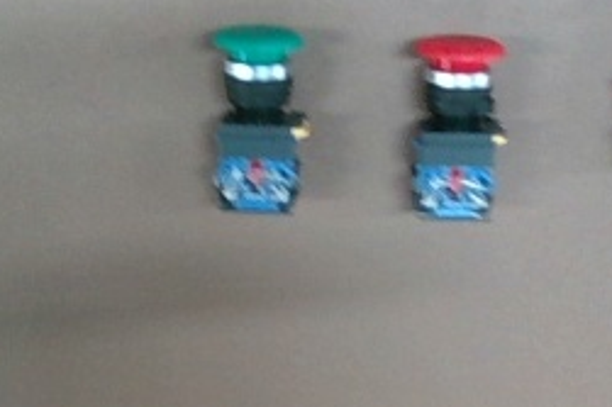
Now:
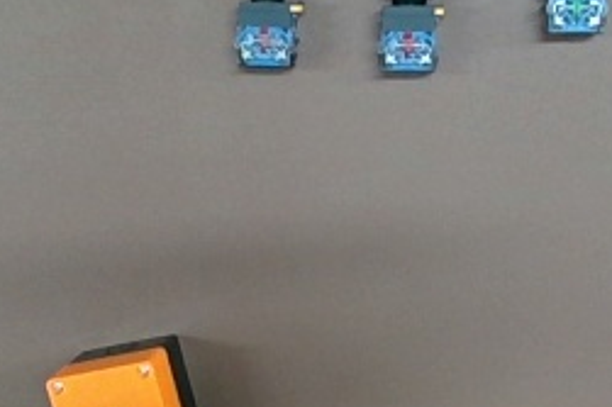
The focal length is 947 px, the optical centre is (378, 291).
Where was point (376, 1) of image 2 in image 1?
[409, 109]
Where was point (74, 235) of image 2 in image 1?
out of view
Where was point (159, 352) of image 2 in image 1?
out of view
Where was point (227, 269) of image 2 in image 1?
out of view
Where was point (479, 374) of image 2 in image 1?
out of view
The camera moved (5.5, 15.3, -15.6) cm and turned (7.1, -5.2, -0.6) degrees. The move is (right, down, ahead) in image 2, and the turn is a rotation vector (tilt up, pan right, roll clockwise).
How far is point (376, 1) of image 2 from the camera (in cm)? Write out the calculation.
Same point in image 1: (409, 109)
Lens distortion: small
Without the rotation = (409, 109) rotated by (-7.1, 5.2, 0.6) degrees = (496, 228)
Shift in y = 228 - 1 = 227 px
Pixels from centre = 228 - 291 = -63 px
Depth = (focal length × move down - pixels from centre × move ahead) / shift = (947 × 15.3 - (-63) × (-15.6)) / 227 = (14489.1 - 982.8) / 227 = 13506.3 / 227 = 59.5 cm
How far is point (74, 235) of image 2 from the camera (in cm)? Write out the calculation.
Same point in image 1: out of view, so can't triangulate
Estimated depth ≈ 63.6 cm
